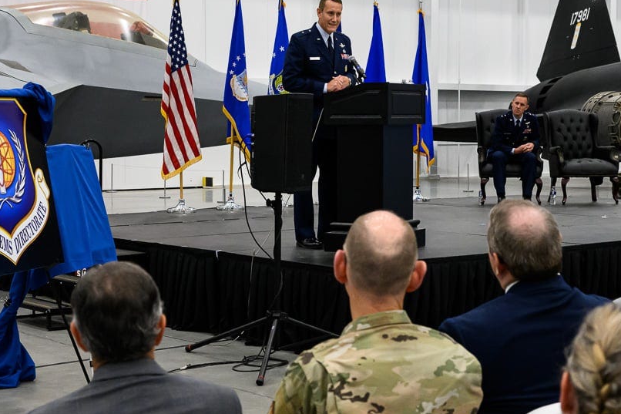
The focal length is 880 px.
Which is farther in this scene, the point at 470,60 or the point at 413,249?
the point at 470,60

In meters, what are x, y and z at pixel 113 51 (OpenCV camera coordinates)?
(-1.80, -1.43, 8.08)

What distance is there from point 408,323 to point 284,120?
2568 mm

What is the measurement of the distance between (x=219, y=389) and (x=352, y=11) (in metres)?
15.3

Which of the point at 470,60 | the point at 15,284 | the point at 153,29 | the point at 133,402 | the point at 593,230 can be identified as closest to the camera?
the point at 133,402

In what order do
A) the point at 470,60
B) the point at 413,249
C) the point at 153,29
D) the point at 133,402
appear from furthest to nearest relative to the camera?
the point at 470,60
the point at 153,29
the point at 413,249
the point at 133,402

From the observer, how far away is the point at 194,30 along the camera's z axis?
14.2 metres

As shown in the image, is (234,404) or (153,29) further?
(153,29)

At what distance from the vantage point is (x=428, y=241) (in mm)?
5456

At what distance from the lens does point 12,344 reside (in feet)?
12.8

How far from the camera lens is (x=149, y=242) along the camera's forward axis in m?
5.53

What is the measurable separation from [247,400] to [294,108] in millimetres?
1421

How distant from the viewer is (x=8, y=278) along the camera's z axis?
600 centimetres

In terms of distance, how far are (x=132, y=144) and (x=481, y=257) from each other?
15.4 feet

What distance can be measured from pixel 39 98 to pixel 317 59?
2.04m

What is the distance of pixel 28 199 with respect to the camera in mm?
3305

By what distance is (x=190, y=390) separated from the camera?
4.99 feet

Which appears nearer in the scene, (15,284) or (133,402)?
(133,402)

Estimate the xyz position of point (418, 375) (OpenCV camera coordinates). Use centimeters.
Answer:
(20, 32, 165)

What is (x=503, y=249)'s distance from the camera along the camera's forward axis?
7.01ft

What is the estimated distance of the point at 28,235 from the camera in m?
3.29

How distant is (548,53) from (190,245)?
12124 millimetres

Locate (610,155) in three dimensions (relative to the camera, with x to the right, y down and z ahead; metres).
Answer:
(3.65, -0.63, 10.63)
